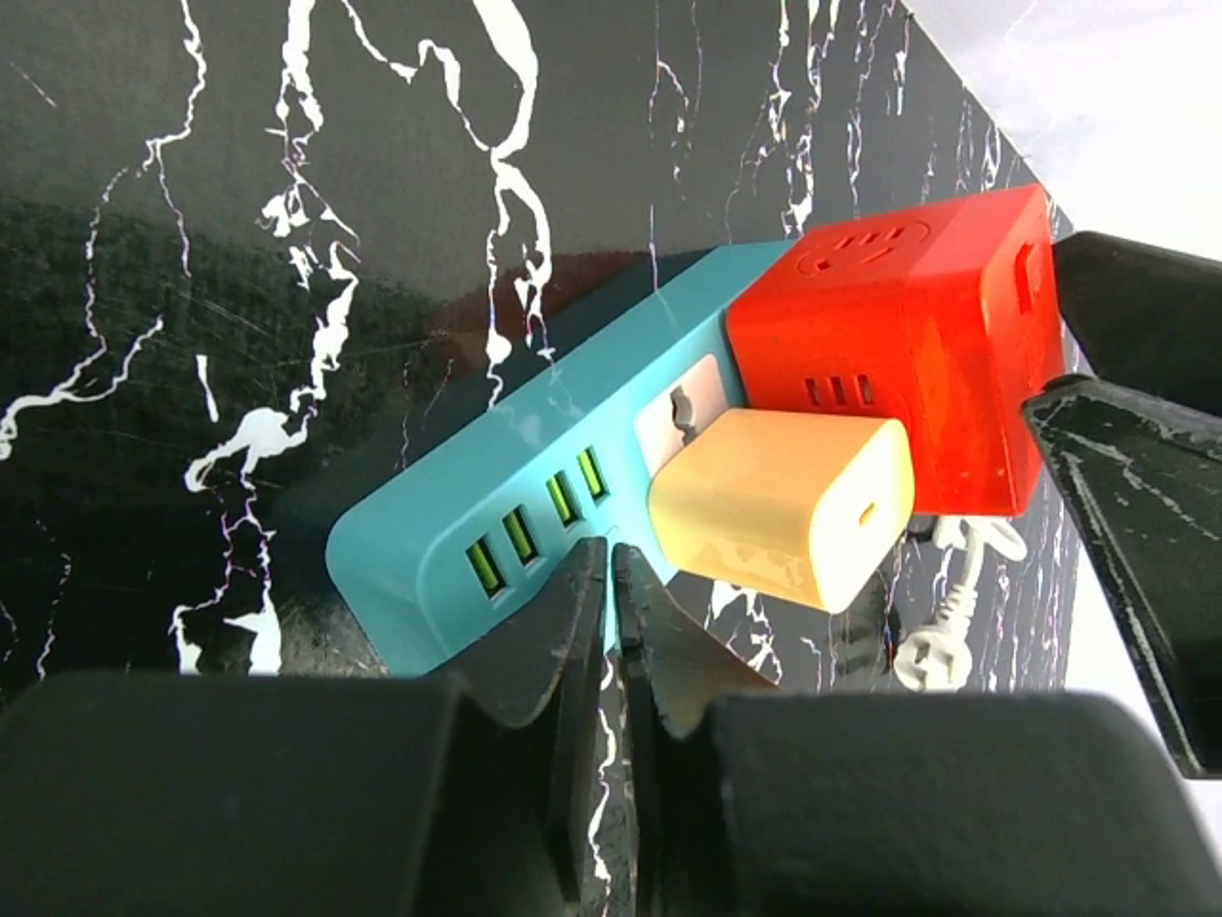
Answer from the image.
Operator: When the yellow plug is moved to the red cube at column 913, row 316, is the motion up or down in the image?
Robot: up
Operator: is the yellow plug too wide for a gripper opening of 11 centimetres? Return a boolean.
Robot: false
